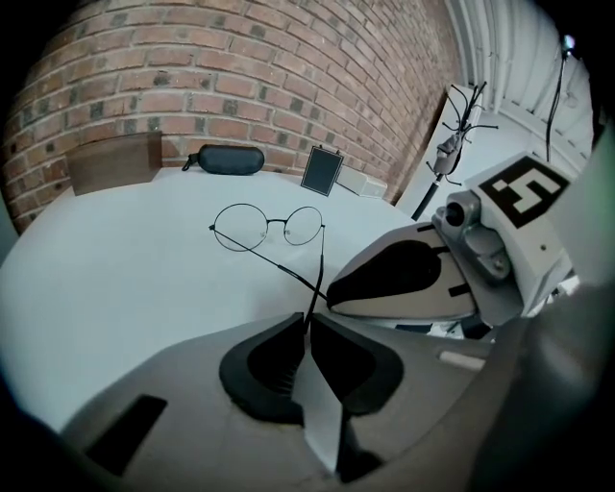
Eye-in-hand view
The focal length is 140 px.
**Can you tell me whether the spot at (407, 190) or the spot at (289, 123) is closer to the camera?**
the spot at (289, 123)

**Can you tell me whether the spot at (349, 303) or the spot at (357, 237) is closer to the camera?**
the spot at (349, 303)

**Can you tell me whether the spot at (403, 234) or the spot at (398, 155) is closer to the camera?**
the spot at (403, 234)

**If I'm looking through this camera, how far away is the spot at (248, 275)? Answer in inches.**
about 5.3 inches

